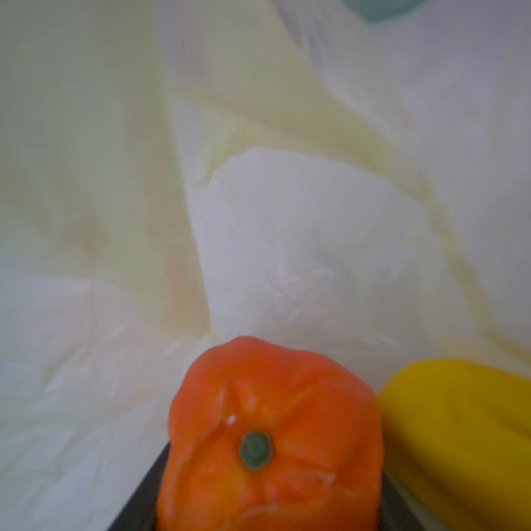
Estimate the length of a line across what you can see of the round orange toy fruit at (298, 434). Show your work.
Physical size ≈ 5.1 cm
Edge pixels: (169, 434), (381, 434)
Size in the image = 381 − 169 = 212 px
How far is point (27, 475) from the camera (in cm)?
13.9
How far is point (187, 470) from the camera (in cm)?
6.5
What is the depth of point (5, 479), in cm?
14.0
